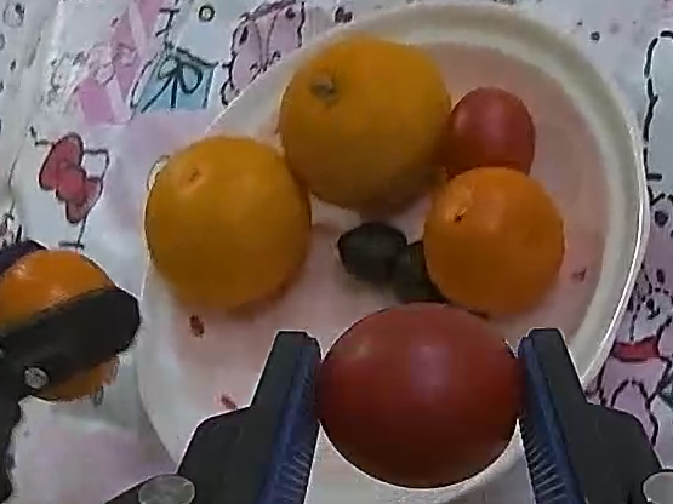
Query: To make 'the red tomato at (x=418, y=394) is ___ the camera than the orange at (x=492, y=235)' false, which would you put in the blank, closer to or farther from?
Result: farther from
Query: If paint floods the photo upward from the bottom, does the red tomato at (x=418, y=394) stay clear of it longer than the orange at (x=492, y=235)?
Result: no
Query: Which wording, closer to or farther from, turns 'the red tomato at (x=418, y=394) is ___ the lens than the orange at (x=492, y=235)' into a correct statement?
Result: closer to
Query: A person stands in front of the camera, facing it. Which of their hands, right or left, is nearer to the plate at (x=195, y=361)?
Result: right
